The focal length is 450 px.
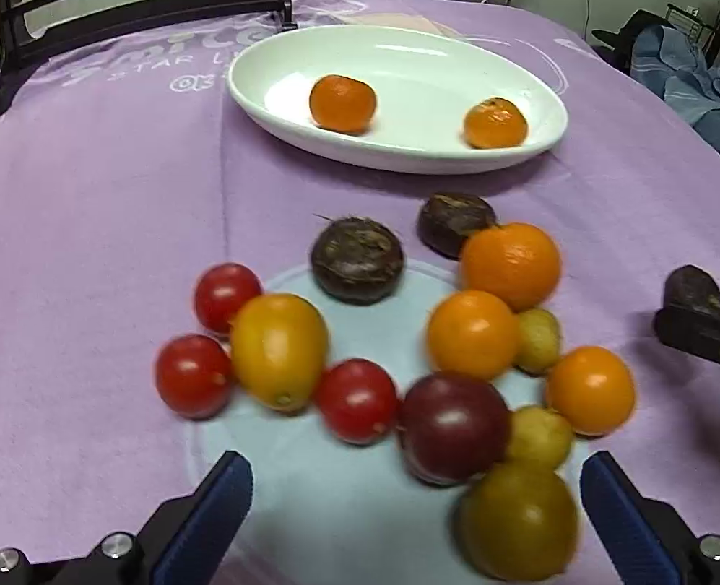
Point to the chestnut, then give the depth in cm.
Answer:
(692, 291), 15.3 cm

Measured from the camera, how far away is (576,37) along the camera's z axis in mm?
551

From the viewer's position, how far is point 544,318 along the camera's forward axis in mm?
172

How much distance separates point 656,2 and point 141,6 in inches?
57.34

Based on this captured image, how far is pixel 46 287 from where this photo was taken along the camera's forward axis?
0.187m

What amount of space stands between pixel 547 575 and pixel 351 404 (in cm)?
8.4

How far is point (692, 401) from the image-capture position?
6.61 inches

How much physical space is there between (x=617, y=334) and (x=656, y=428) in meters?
0.053

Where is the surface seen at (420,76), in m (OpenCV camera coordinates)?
(0.049, -0.195, 0.364)

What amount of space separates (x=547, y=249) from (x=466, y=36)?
1.248ft

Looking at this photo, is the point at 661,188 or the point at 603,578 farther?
the point at 661,188

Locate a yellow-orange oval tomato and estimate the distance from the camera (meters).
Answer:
(279, 351), 0.144 meters

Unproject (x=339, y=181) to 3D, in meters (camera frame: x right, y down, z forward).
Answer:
(-0.013, -0.064, 0.252)

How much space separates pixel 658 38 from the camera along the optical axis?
826 mm

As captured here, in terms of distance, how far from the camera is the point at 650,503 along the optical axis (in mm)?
72

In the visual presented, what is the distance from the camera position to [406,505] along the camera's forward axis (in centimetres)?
13.8

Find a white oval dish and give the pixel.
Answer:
[284,91]

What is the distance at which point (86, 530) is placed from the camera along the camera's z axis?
4.73 inches

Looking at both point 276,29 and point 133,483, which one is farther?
point 276,29

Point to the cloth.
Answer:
(342, 553)

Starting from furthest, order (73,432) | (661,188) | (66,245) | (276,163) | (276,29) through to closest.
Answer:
(276,29) > (661,188) > (276,163) > (66,245) > (73,432)

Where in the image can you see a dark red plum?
(454,427)
